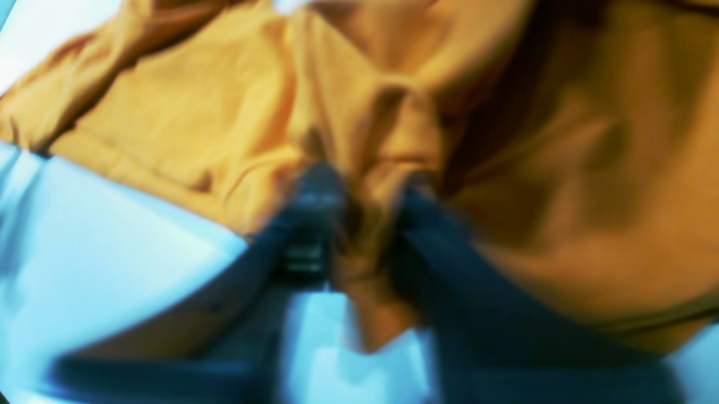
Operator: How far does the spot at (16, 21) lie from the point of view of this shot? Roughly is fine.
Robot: 13 inches
